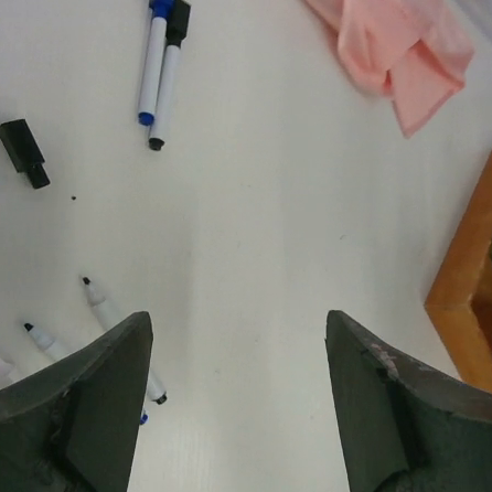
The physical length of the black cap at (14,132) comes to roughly 3 cm.
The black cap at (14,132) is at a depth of 21 cm.
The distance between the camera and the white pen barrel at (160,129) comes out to 27 cm.
